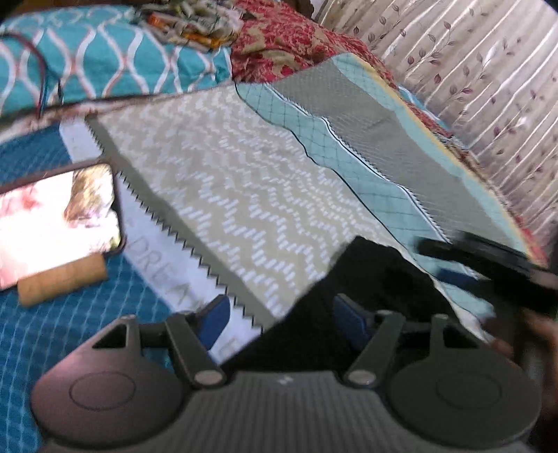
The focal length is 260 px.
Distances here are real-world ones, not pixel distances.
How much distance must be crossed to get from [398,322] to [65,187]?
18.7cm

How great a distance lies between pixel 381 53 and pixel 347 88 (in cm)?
63.3

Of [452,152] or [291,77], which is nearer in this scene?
[291,77]

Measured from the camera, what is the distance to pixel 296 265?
8.94 inches

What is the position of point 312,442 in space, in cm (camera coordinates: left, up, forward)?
(-0.5, -4.0, 3.9)

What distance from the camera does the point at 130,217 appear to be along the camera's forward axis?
17.9 cm

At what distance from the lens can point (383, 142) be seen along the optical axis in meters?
0.438

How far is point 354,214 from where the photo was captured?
1.099 feet

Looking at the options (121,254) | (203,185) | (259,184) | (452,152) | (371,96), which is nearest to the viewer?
(121,254)

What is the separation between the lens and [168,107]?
11.79 inches

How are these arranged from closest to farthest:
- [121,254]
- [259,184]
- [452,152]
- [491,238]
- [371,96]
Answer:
[121,254]
[259,184]
[491,238]
[371,96]
[452,152]

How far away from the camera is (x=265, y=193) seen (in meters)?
0.273

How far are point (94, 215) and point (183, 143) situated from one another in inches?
6.34

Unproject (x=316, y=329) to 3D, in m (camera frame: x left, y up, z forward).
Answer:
(-0.023, -0.071, 0.188)

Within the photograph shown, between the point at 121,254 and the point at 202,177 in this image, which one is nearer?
the point at 121,254

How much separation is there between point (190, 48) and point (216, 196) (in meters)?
0.304

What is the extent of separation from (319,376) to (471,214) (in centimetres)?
53.1

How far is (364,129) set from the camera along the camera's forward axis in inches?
17.30

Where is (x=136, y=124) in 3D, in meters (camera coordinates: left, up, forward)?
(0.180, 0.136, 0.254)

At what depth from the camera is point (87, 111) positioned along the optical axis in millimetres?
231

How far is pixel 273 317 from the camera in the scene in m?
0.181

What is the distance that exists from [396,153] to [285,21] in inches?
16.68

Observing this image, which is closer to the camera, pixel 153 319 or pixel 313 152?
pixel 153 319
